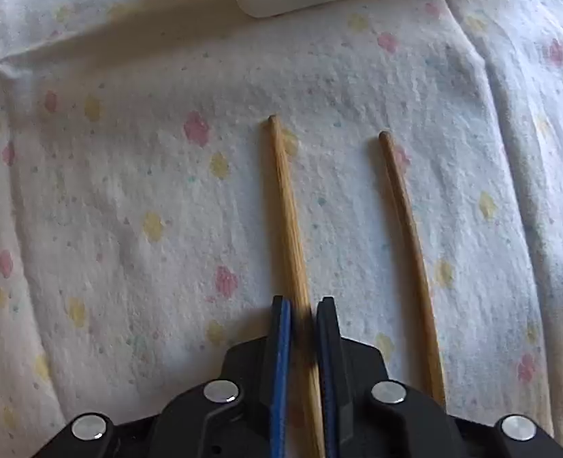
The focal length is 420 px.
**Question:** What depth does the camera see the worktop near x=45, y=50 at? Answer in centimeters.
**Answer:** It's about 13.5 cm away.

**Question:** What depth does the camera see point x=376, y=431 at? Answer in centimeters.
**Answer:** It's about 7.3 cm away.

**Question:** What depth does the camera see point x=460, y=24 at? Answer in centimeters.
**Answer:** It's about 13.5 cm away.

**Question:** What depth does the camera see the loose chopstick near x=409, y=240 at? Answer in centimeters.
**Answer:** It's about 13.1 cm away.

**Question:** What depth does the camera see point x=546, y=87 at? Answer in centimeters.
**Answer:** It's about 13.4 cm away.

